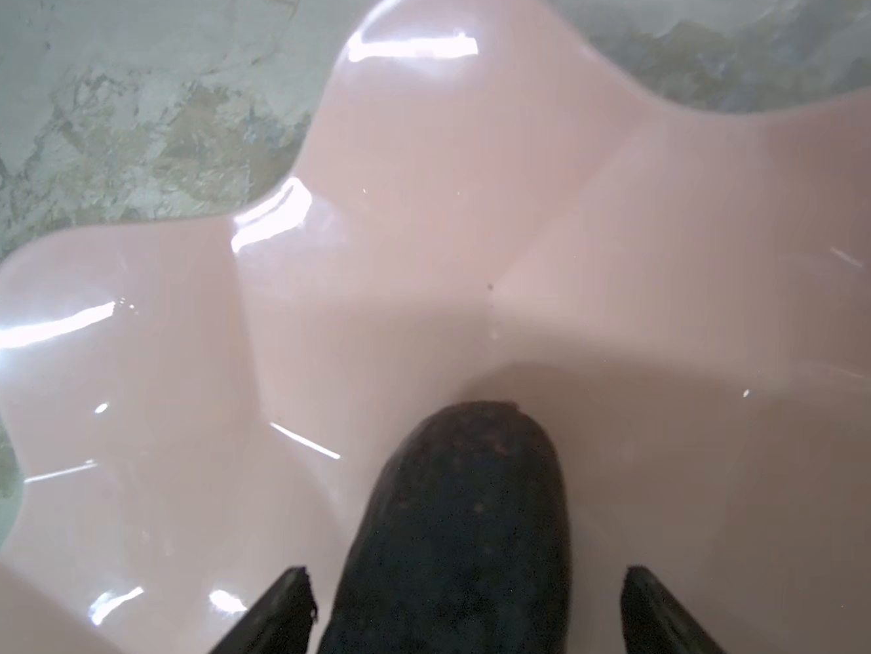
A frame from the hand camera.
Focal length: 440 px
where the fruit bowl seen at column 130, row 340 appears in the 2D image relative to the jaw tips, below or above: above
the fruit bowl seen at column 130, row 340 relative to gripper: left by 73 mm; up by 45 mm; forward by 27 mm
